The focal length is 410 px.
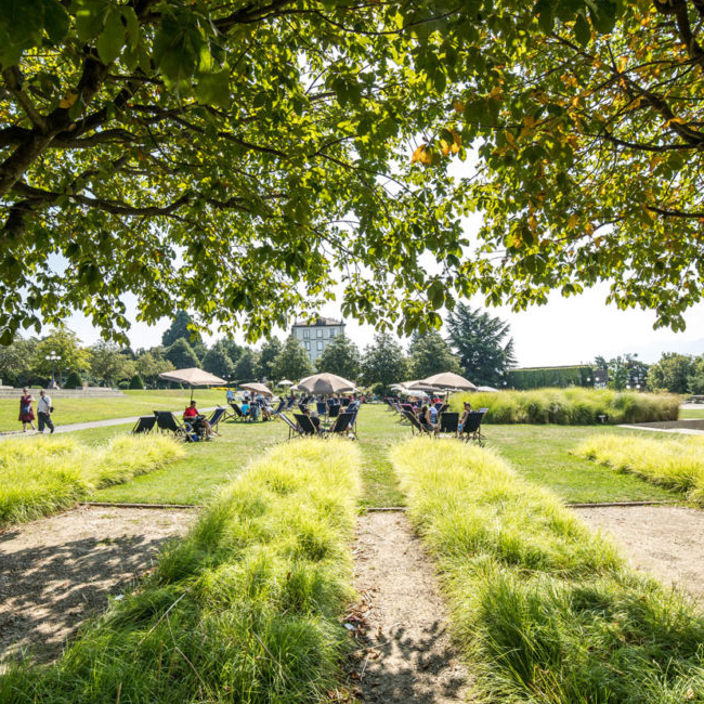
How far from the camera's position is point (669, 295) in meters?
5.65

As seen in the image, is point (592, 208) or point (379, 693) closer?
point (379, 693)

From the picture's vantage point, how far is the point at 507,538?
166 inches

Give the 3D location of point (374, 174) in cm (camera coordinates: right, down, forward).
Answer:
(26, -204, 474)

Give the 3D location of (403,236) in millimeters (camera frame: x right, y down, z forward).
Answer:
(565, -1264, 4515)

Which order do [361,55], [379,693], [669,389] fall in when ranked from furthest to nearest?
[669,389] > [361,55] > [379,693]

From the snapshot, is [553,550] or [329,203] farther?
[329,203]

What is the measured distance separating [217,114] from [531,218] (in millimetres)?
3578

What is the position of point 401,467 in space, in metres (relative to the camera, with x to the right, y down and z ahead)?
(0.99, 2.31, 8.32)

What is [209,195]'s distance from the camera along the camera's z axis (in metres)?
4.64

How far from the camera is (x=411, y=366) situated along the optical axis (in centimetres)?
5267

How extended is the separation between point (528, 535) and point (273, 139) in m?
5.24

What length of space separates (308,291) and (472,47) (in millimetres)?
4438

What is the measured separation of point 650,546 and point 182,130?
756 centimetres

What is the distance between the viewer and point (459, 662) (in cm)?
305

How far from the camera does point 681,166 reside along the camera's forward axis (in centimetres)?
392

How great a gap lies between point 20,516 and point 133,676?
4.92m

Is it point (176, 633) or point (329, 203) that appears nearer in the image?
point (176, 633)

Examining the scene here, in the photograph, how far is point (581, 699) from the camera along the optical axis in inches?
87.9

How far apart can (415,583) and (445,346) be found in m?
52.5

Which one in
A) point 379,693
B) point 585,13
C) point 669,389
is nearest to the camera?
point 585,13

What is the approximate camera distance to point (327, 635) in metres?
3.00

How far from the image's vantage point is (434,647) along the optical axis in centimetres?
326
